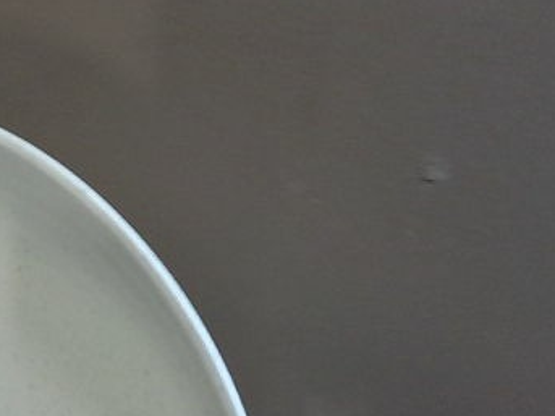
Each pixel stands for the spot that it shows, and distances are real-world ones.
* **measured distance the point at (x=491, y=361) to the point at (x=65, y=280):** 0.114 m
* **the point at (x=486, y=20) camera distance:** 0.198 m
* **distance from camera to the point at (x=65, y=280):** 0.192 m
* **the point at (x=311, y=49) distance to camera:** 0.208 m
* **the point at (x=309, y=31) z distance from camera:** 0.208 m
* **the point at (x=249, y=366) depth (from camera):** 0.220 m
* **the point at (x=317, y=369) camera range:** 0.216 m
